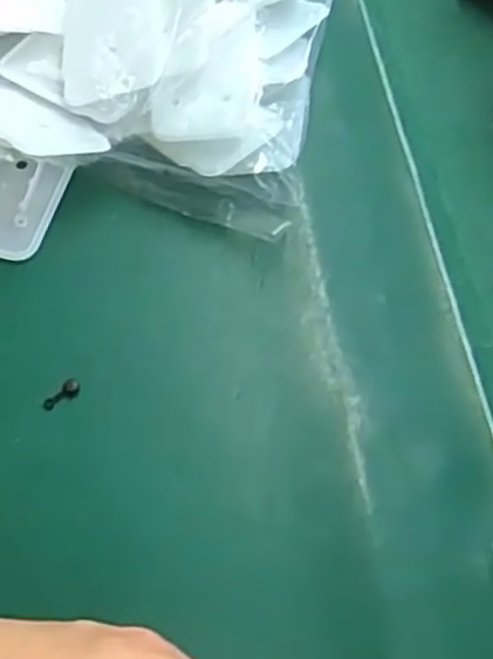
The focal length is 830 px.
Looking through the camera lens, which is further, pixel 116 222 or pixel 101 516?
pixel 116 222

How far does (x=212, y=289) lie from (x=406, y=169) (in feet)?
0.334

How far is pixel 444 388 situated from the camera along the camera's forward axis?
0.318 metres

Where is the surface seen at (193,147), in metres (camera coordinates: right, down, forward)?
(-0.021, -0.073, 0.327)

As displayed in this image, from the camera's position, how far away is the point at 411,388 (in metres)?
0.317

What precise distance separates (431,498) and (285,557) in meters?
0.054

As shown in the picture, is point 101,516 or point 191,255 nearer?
point 101,516

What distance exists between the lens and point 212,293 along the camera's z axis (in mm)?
330

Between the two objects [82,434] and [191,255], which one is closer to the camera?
[82,434]

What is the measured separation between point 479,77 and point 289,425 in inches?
8.11

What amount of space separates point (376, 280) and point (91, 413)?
12.3 cm

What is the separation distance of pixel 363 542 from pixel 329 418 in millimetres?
43

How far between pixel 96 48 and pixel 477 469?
214 mm

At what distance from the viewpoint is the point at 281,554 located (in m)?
0.289

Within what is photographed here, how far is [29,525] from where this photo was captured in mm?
291

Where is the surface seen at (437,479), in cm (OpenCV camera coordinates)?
(6.4, 5.0, 30.3)

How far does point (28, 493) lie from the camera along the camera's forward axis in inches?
11.61

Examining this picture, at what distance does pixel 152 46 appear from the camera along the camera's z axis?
0.310 meters

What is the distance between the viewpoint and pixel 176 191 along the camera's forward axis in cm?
33.4

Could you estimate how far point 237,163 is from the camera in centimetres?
32.6

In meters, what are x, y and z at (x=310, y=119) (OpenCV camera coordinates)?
(0.027, -0.090, 0.355)
